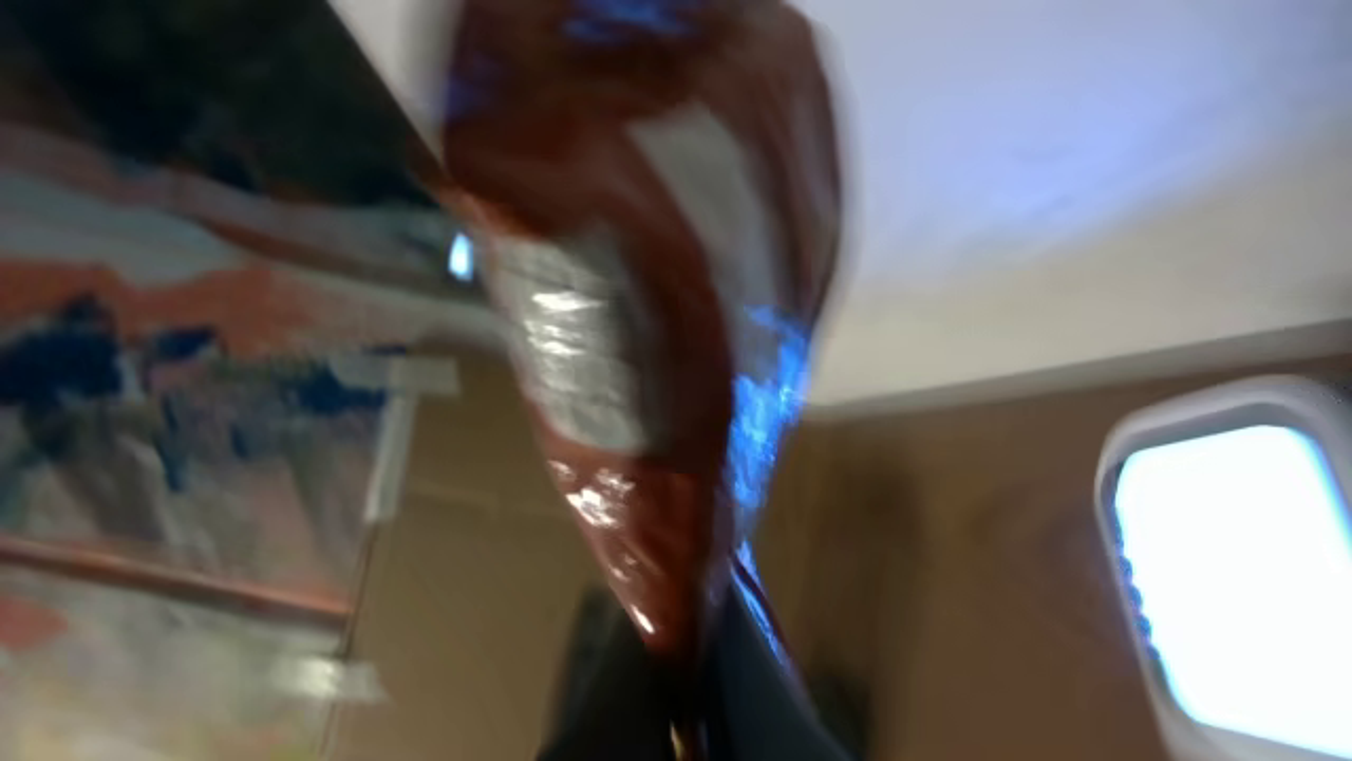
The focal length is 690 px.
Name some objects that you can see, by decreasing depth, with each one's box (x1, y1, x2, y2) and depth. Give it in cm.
- colorful abstract painting: [0, 296, 384, 600]; 97.3 cm
- colorful abstract painting: [0, 569, 338, 761]; 95.1 cm
- white framed bright screen: [1098, 378, 1352, 761]; 19.8 cm

